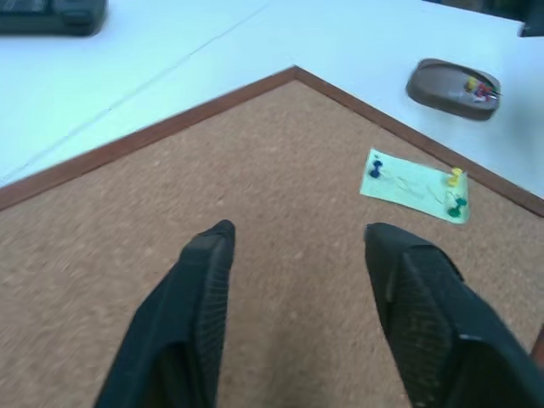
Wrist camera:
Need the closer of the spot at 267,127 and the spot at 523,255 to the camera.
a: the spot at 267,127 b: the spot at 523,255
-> b: the spot at 523,255
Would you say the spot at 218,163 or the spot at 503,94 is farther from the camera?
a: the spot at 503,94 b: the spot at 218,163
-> a: the spot at 503,94
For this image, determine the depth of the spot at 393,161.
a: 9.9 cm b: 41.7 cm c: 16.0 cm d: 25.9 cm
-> d: 25.9 cm
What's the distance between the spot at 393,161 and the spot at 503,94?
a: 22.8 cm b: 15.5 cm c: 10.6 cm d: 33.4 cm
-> a: 22.8 cm
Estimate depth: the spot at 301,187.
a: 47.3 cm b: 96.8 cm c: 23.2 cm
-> c: 23.2 cm
